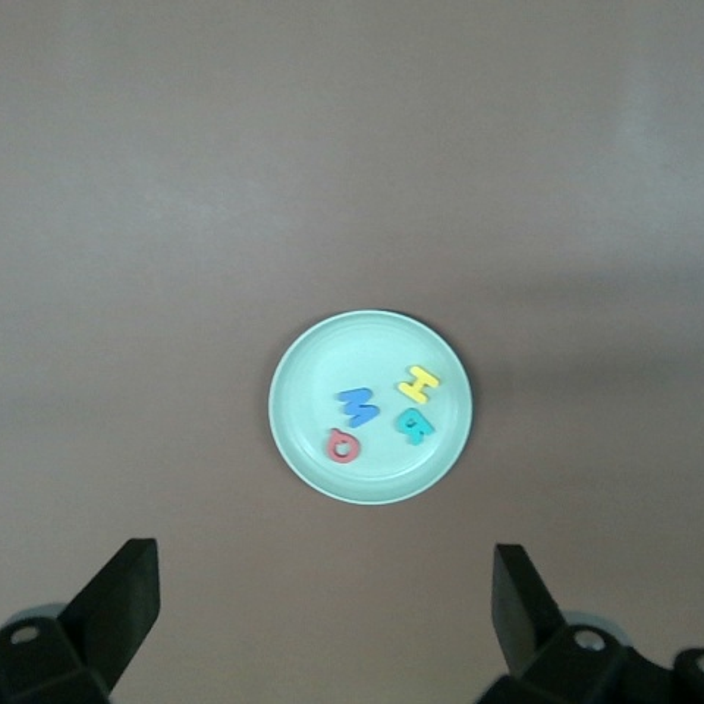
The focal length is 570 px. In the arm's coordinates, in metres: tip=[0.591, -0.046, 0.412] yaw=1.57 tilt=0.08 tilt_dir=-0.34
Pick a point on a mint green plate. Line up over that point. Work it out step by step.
Mint green plate: at (365, 351)
Spot straight below the gripper: (362, 354)
Gap right in the picture ≈ 0.004 m
Gap up in the picture ≈ 0.003 m
Picture right, in the arm's axes = (cos(yaw), sin(yaw)) = (cos(1.57), sin(1.57)) = (0.001, 1.000)
Picture up, in the arm's axes = (-sin(yaw), cos(yaw)) = (-1.000, 0.001)
Move = gap right * picture right + gap up * picture up = 0.004 * (0.001, 1.000) + 0.003 * (-1.000, 0.001) = (-0.003, 0.004) m
Target = tip + move = (0.591, -0.046) + (-0.003, 0.004) = (0.588, -0.042) m
Length of the move = sqrt((-0.003)^2 + 0.004^2) = 0.005 m
Lined up to begin with (within 0.02 m)? 0.005 < 0.02, so yes
